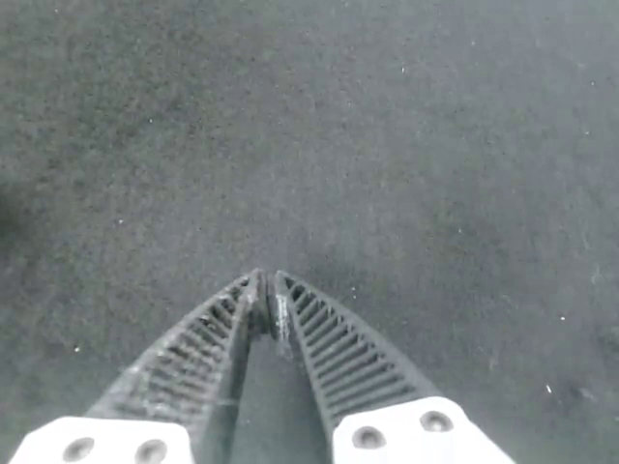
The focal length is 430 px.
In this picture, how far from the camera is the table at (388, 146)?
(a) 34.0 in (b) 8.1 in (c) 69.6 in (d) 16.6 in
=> (b) 8.1 in
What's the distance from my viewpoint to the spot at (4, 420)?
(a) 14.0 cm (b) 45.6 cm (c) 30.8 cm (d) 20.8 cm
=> (a) 14.0 cm
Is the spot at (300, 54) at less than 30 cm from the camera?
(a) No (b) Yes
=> (b) Yes
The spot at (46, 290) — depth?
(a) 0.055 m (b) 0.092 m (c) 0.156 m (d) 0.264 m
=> (c) 0.156 m
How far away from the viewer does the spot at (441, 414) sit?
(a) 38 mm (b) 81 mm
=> (b) 81 mm
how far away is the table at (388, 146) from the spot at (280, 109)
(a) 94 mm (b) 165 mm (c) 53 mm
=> (c) 53 mm
